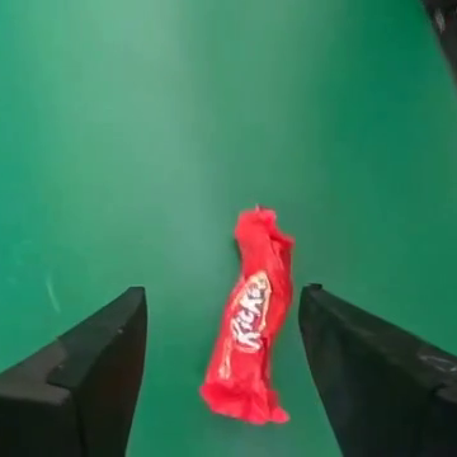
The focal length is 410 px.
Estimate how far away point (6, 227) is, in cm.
20.2
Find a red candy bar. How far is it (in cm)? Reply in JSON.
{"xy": [239, 394], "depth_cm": 16.9}
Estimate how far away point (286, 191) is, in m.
0.208
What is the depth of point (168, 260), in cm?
19.8
